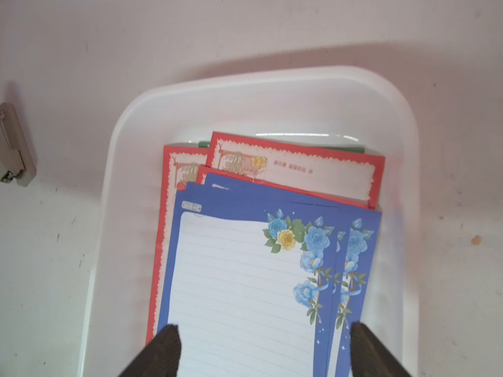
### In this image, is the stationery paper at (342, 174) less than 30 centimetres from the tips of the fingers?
yes

